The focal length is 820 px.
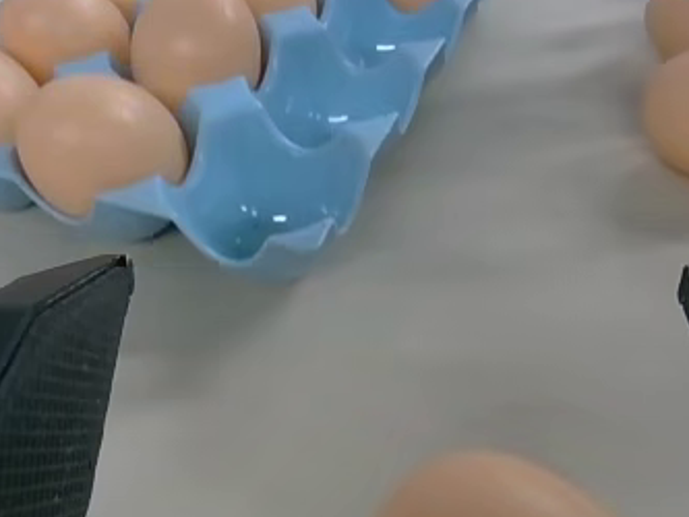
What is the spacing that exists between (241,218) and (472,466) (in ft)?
0.33

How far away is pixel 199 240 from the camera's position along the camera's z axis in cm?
18.1

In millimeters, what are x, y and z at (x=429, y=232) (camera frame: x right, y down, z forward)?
(23, -7, 217)

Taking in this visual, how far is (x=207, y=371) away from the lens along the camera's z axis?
0.18 m

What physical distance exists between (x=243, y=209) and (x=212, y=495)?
7.6 cm

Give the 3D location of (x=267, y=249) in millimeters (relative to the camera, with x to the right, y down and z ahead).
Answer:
(-16, -2, 169)

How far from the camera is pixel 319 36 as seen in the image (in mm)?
233

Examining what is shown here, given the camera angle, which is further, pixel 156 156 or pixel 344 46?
pixel 344 46

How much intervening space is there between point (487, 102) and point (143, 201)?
13.2cm

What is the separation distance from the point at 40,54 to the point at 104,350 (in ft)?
0.52

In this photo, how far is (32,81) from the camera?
0.708 feet

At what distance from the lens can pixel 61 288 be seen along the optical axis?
8.3 cm

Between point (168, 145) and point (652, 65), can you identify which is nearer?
point (168, 145)

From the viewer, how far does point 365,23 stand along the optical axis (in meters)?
0.26

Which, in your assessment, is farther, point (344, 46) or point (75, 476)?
point (344, 46)

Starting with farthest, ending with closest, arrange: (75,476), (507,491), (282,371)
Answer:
(282,371)
(507,491)
(75,476)

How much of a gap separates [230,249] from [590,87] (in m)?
0.15

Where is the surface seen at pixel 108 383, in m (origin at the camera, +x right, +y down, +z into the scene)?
(-0.028, 0.015, 0.096)

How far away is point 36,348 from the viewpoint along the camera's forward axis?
0.240 feet

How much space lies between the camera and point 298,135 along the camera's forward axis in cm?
22.1

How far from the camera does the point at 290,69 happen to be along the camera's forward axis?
0.23m

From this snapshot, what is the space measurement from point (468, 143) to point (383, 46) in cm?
4.3

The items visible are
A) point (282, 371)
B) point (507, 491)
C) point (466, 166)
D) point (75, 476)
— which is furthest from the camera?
point (466, 166)
